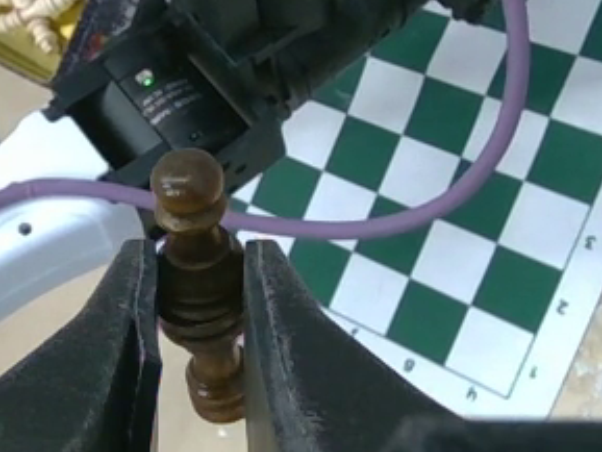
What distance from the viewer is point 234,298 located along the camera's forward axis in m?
0.142

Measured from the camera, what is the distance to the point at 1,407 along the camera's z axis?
0.079 metres

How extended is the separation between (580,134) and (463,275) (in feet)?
0.323

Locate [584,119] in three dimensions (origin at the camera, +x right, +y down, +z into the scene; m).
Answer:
(0.149, -0.057, 0.495)

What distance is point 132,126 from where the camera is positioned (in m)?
0.370

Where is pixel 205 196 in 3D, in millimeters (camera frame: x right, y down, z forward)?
(-14, -4, 133)

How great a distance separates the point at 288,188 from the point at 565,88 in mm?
169

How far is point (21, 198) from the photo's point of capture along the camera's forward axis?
1.146 ft

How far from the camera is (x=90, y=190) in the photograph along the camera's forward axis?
0.350 meters

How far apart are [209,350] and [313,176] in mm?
409

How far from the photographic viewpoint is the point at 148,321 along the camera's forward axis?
0.109 m

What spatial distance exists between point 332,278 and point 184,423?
0.447ft

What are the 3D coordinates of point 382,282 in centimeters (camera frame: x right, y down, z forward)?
(4.5, 3.2, 53.3)

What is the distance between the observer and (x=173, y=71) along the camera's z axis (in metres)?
0.373

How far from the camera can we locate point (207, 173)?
134 millimetres

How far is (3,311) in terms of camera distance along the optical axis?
14.65 inches
